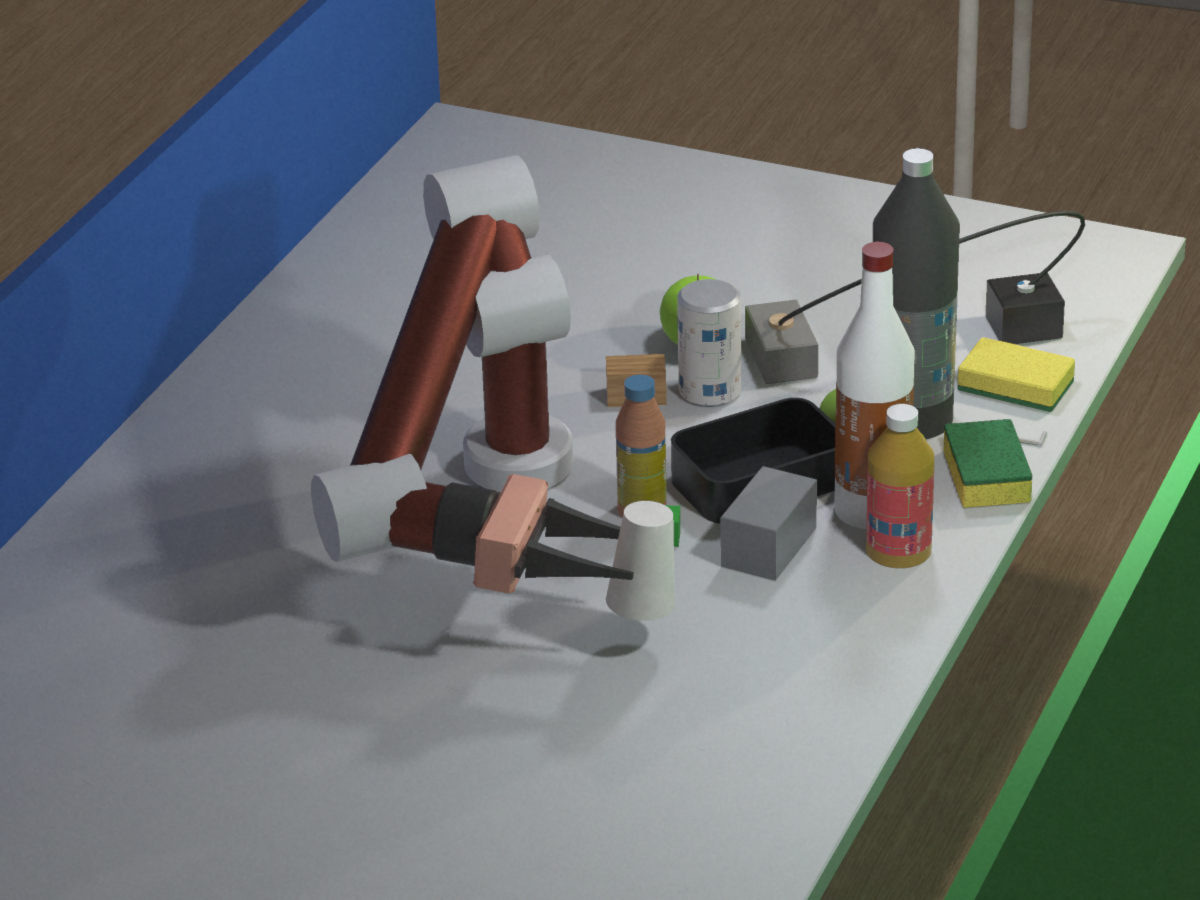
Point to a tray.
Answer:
(750, 446)

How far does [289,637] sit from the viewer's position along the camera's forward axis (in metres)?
3.455

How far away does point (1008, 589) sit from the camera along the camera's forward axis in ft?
15.164

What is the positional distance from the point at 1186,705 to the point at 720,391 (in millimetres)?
794

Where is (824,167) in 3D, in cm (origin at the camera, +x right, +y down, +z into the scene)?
(34.9, -43.9, 557.1)

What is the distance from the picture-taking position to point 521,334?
11.684 ft

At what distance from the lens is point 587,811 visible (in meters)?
3.223

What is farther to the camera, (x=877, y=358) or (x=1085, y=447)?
(x=1085, y=447)

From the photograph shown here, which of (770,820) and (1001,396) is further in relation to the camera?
(1001,396)

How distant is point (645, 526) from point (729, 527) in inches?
7.18

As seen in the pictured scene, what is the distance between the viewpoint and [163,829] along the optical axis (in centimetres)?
321.7

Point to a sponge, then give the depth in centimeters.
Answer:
(987, 463), 361.8 centimeters

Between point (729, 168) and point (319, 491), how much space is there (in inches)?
38.42

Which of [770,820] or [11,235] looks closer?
[770,820]

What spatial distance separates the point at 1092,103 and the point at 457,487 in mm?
2569

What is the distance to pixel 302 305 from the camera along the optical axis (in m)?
3.976

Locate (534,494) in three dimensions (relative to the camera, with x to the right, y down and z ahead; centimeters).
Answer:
(-6.2, 4.2, 341.9)

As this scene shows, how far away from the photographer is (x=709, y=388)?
3763mm

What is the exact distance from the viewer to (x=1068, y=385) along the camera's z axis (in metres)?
3.789
